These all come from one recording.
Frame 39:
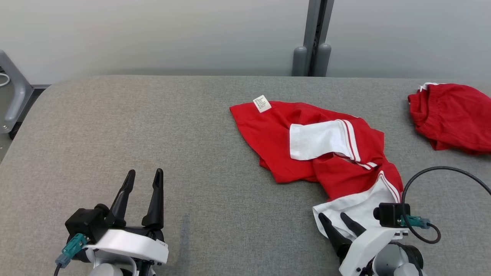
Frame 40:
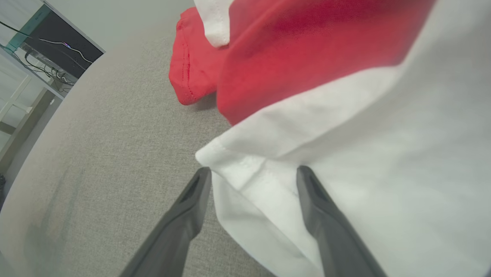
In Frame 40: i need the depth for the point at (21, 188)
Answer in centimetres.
34.8
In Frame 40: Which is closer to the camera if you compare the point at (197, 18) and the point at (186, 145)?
point at (186, 145)
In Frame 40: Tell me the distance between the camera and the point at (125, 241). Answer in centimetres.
16.5
